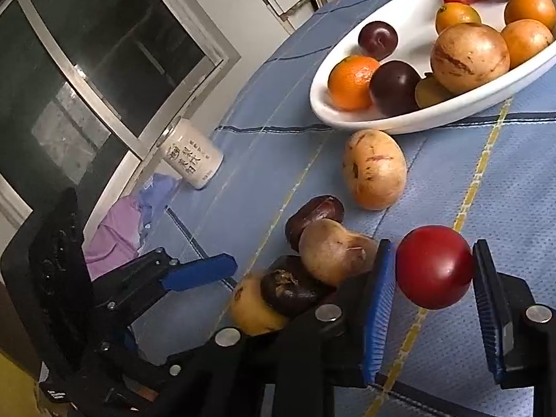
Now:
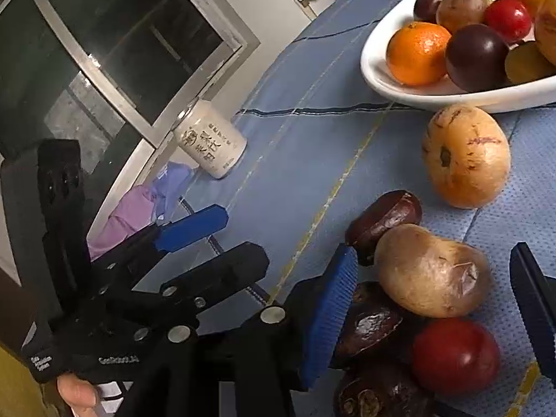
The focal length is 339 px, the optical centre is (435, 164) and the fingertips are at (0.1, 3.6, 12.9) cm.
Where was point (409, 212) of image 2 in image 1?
[330, 211]
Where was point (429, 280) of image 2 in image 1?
[328, 257]
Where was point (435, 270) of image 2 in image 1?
[333, 250]
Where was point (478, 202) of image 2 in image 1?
[382, 205]
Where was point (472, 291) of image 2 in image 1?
[361, 268]
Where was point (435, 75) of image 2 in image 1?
[365, 102]
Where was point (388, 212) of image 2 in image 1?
[313, 210]
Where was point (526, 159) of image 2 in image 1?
[425, 170]
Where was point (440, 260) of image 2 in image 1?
[338, 243]
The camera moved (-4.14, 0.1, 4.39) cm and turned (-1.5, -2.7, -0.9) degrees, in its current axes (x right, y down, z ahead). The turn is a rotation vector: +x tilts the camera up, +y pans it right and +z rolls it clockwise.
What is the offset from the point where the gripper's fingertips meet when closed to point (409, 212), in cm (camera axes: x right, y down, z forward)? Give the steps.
In image 1: (330, 211)
Lens distortion: too large to triangulate
Depth: about 14.7 cm
Right of the camera = (x - centre x) * depth / focal length = (409 - 435) * 14.7 / 339 = -1.1 cm
Down from the camera = (y - centre y) * depth / focal length = (212 - 164) * 14.7 / 339 = 2.1 cm
Offset = (right, down, depth) - fingertips = (-1.1, 2.1, 14.7) - (0.1, 3.6, 12.9) = (-1.2, -1.5, 1.8) cm
Between the fingers? no
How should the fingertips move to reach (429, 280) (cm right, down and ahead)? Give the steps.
In image 1: (328, 257)
Lens distortion: too large to triangulate
Depth: about 11.1 cm
Right of the camera = (x - centre x) * depth / focal length = (429 - 435) * 11.1 / 339 = -0.2 cm
Down from the camera = (y - centre y) * depth / focal length = (280 - 164) * 11.1 / 339 = 3.8 cm
Offset = (right, down, depth) - fingertips = (-0.2, 3.8, 11.1) - (0.1, 3.6, 12.9) = (-0.3, 0.2, -1.8) cm
Between the fingers? yes
